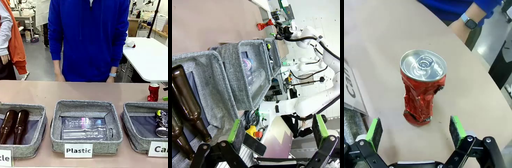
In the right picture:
the upright red can located at 422,87 - width: 4.7 cm
distance from camera to the upright red can located at 422,87: 12.4 cm
